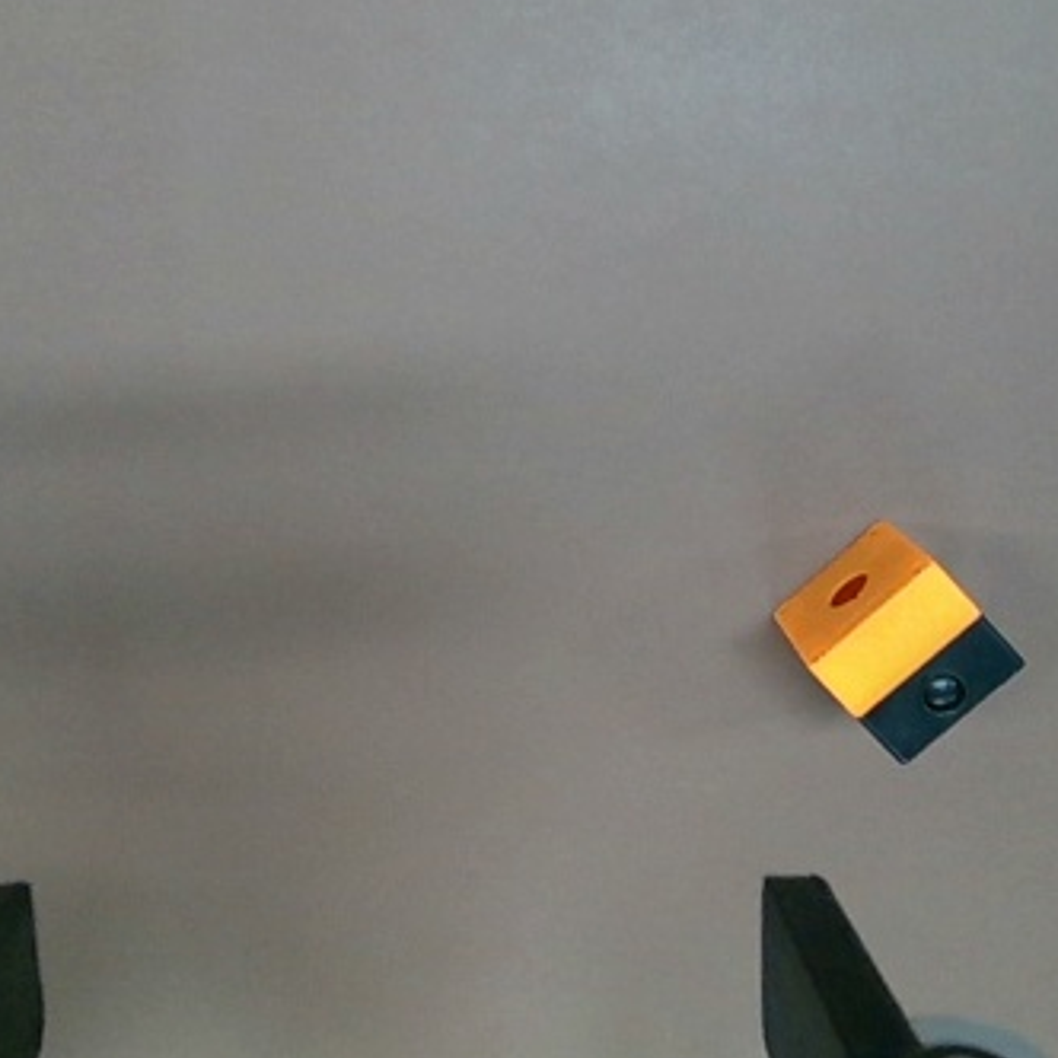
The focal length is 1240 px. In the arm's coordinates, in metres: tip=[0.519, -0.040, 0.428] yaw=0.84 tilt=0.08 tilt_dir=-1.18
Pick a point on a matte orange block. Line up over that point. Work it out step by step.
Matte orange block: at (884, 629)
Going straight down, the gripper lands at: (480, 407)
Offset right in the picture ≈ 0.175 m
Offset up in the picture ≈ -0.087 m
Picture right, in the arm's axes = (cos(yaw), sin(yaw)) = (cos(0.84), sin(0.84)) = (0.667, 0.745)
Picture up, in the arm's axes = (-sin(yaw), cos(yaw)) = (-0.745, 0.667)
Move = offset right * picture right + offset up * picture up = 0.175 * (0.667, 0.745) + (-0.087) * (-0.745, 0.667) = (0.182, 0.072) m
Target = tip + move = (0.519, -0.040) + (0.182, 0.072) = (0.701, 0.032) m
Distance to move = sqrt(0.182^2 + 0.072^2) = 0.196 m
Lined up to begin with (within 0.02 m)? 0.196 >= 0.02, so no
